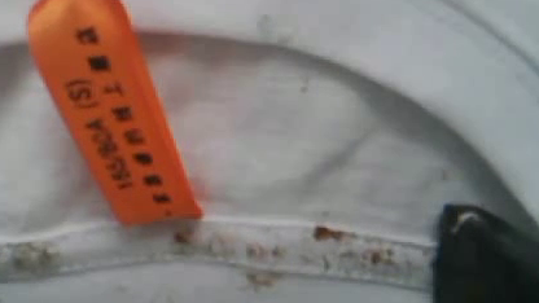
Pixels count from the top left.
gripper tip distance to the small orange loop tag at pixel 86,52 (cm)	5
